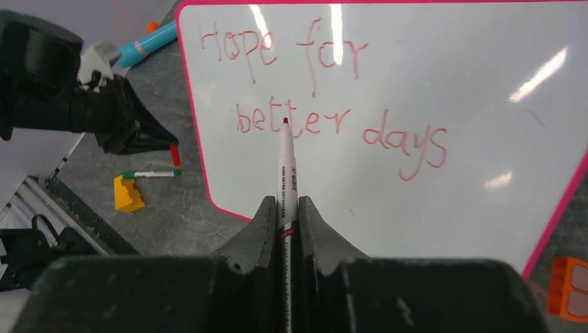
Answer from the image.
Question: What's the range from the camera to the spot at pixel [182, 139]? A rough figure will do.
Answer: Roughly 0.58 m

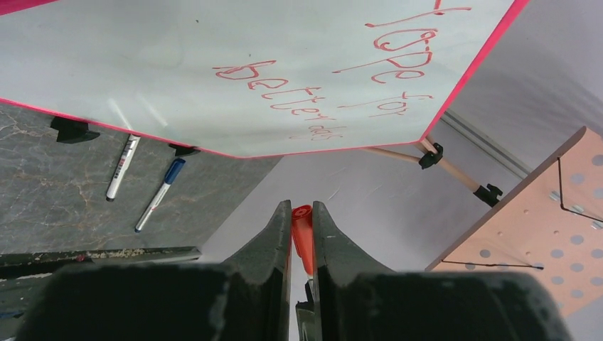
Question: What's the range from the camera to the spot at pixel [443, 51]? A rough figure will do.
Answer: Roughly 0.17 m

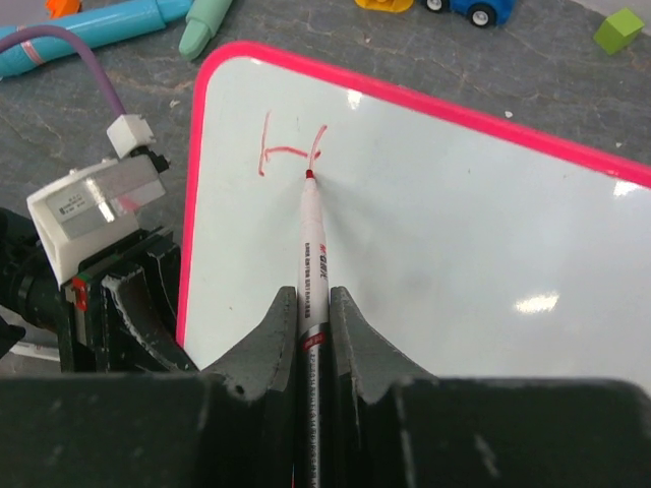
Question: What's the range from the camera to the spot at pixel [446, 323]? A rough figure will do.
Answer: Roughly 0.19 m

